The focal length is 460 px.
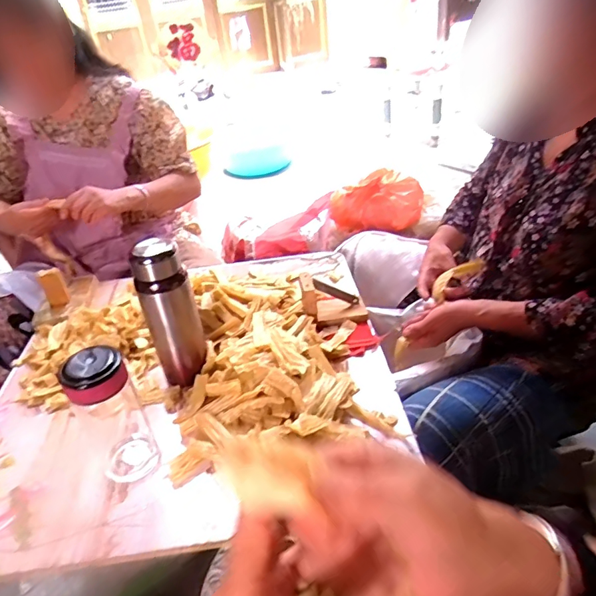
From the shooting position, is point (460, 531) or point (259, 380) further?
point (259, 380)

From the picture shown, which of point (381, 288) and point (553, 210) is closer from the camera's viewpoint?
point (553, 210)

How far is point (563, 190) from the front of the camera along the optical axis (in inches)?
27.21

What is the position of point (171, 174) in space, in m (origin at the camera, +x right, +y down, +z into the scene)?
(-0.293, -0.286, 1.079)

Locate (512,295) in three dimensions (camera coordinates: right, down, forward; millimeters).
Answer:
(360, -5, 779)

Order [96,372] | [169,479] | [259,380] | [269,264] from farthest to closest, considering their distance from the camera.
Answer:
1. [269,264]
2. [259,380]
3. [169,479]
4. [96,372]

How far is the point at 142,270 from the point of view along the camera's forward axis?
602 mm

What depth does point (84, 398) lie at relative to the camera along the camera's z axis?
0.49 m

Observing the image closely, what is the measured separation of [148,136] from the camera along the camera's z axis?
105.2 cm

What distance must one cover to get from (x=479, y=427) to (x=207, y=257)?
73.9 centimetres

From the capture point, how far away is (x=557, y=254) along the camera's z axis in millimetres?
696

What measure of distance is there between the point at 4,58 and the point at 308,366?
78.9 cm

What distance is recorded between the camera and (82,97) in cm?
103.3

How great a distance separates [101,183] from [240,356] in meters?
0.66

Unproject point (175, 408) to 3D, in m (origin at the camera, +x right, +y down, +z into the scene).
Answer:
(-0.177, 0.158, 0.669)

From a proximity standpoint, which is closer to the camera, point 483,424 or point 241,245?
point 483,424

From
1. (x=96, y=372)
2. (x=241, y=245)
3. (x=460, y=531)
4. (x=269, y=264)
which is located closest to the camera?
(x=460, y=531)

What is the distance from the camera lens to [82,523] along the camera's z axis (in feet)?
1.76

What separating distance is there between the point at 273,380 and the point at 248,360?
69mm

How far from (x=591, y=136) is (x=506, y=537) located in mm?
622

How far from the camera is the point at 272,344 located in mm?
679

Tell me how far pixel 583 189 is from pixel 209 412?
24.09 inches

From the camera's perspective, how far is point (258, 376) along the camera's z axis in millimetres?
650
